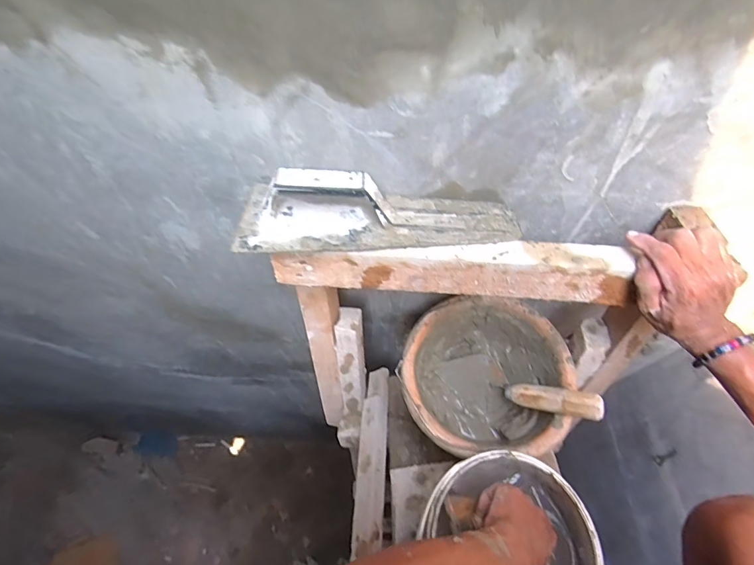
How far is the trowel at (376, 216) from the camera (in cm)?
42.5
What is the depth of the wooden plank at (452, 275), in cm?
43.8
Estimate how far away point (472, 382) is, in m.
0.59
